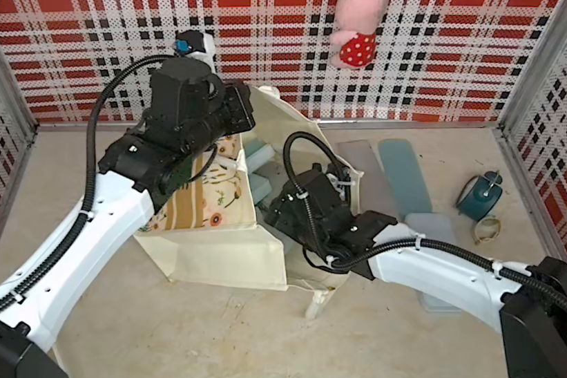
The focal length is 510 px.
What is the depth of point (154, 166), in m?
0.541
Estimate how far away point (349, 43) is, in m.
0.997
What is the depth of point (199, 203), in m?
0.819
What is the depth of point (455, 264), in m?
0.545
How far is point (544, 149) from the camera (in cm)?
114.0
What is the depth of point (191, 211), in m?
0.832
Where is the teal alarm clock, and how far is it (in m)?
(482, 195), 0.995 m
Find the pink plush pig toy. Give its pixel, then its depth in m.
(362, 4), 0.936 m
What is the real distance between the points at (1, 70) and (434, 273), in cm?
98.5
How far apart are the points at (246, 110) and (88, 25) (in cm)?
57.6
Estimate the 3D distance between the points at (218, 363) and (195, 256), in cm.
18.6
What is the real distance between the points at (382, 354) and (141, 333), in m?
0.436
